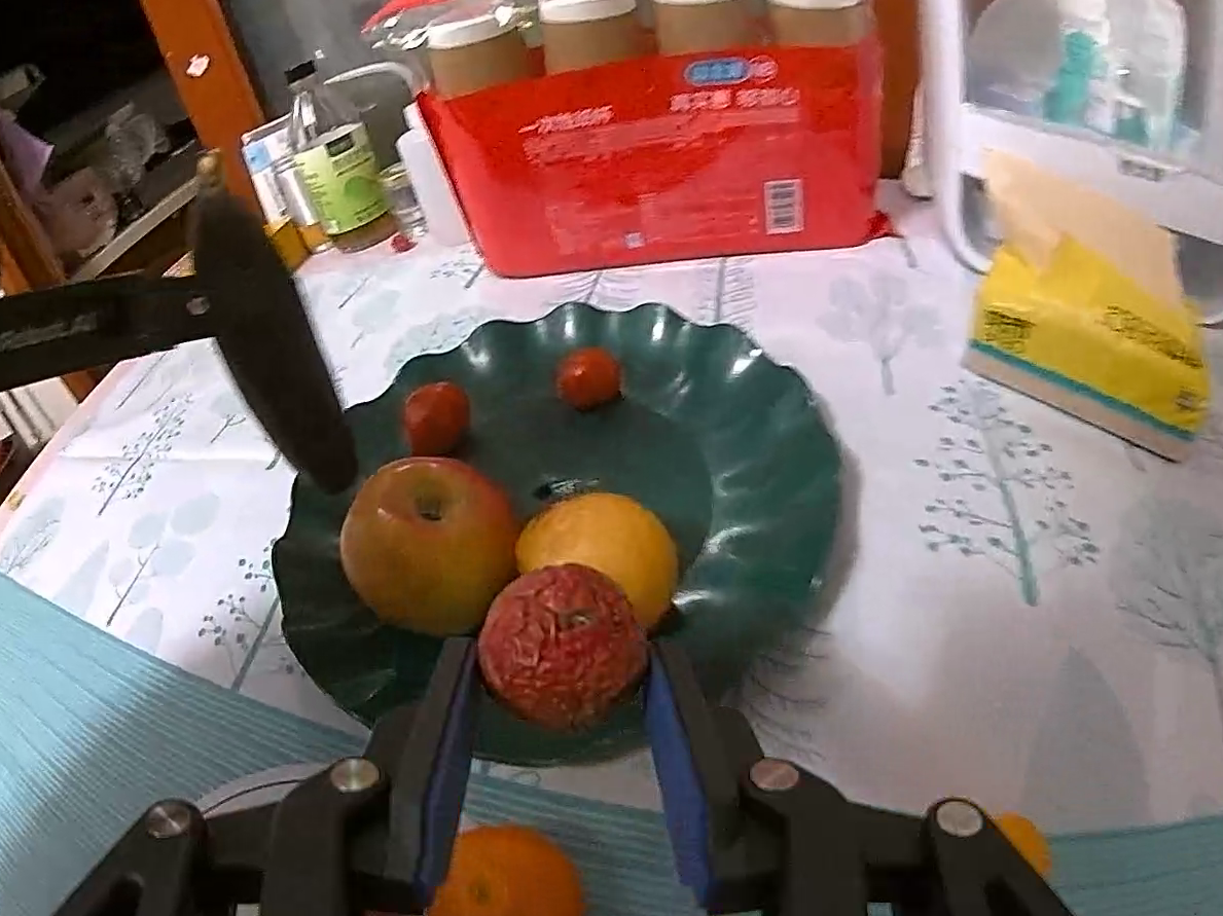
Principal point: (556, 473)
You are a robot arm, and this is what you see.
Prompt: Give the position of the apple in the camera frame (x right, y forward, z up), in mm.
Response: (-44, 201, -18)

